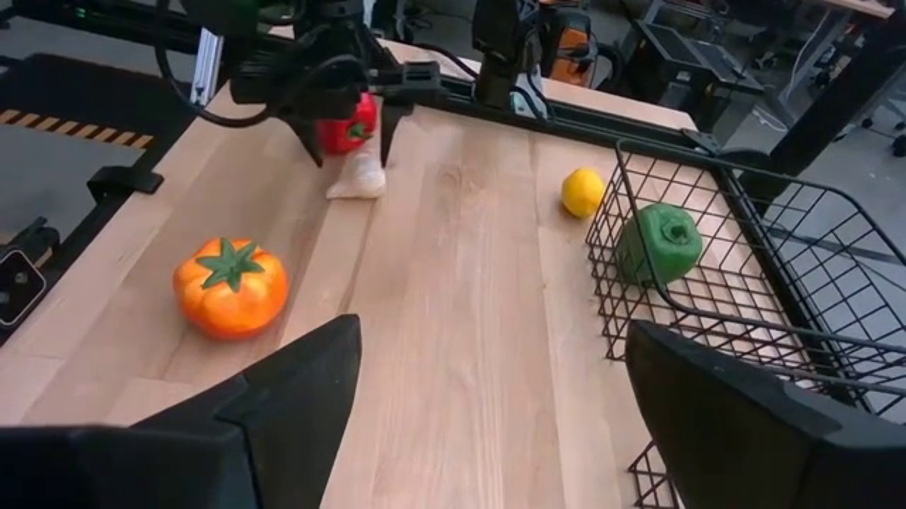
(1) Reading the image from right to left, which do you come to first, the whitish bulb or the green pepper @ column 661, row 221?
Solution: the green pepper
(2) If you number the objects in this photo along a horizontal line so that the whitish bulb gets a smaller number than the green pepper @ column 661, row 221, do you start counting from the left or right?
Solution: left
